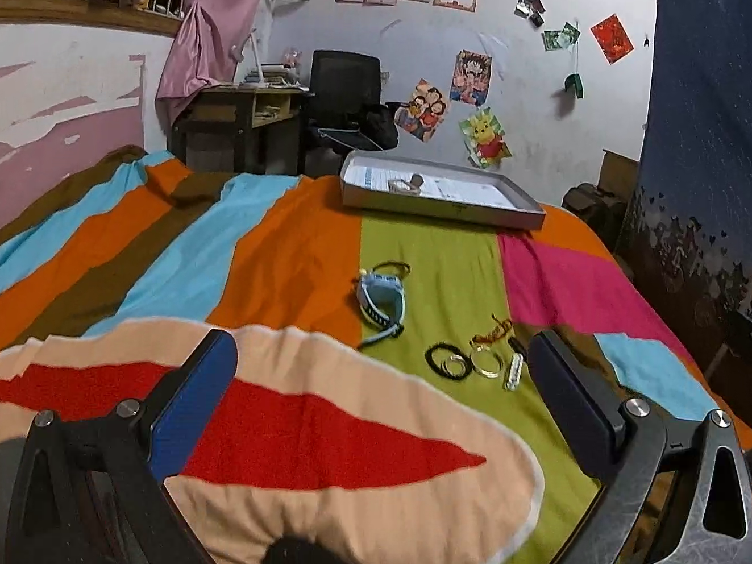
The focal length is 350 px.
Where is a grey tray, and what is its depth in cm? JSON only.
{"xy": [439, 210], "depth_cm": 54.2}
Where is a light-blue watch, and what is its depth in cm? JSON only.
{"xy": [382, 300], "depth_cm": 43.3}
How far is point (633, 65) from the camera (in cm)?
204.5
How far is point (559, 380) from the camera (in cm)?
8.3
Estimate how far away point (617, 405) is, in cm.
6.3
